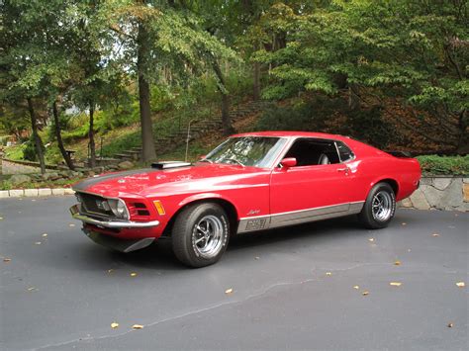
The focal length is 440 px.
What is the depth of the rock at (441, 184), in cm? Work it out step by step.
Endpoints: (432, 183), (450, 183)
Actual size ~ 36.0 cm
Apparent size = 450 - 432 = 18 px
Distance from the camera = focal length * actual size / apparent size = 440 * 36.0 / 18 = 880.0 cm
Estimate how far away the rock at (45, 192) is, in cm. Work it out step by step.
Endpoints: (38, 192), (51, 191)
Actual size ~ 31.9 cm
Apparent size = sqrt((51 - 38)**2 + (192 - 191)**2) = 13 px
Distance from the camera = focal length * actual size / apparent size = 440 * 31.9 / 13 = 1079.7 cm
